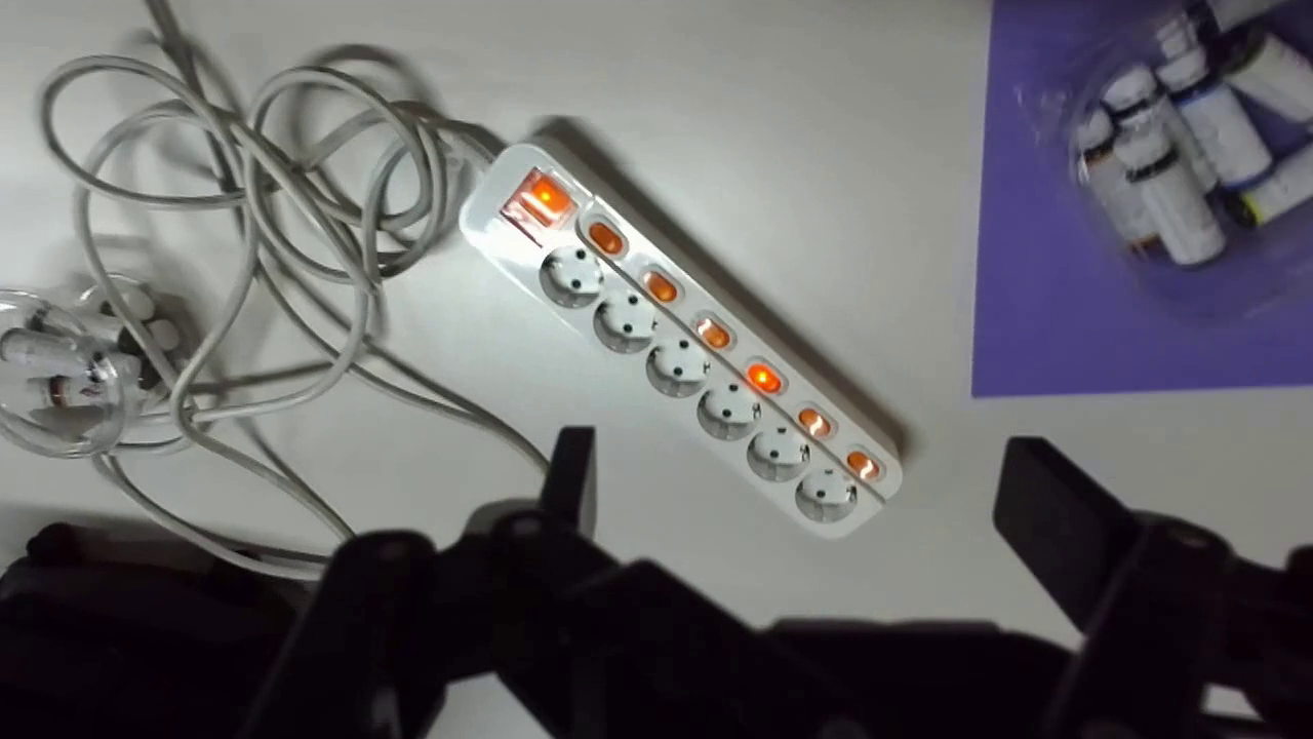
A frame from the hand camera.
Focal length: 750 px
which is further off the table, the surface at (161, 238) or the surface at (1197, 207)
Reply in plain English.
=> The surface at (1197, 207) is higher.
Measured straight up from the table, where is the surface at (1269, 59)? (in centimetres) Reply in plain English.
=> It's 4 cm up.
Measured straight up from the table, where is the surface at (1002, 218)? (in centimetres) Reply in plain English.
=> Its height is 0 cm.
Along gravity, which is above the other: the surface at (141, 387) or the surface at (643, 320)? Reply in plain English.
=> It's the surface at (141, 387).
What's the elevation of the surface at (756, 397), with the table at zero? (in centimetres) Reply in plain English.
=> Its height is 4 cm.
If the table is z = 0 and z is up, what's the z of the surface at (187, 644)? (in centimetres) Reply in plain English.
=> It's 7 cm up.
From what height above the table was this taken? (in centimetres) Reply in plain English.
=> The camera is at 45 cm.
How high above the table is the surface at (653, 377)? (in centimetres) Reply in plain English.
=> Its height is 3 cm.
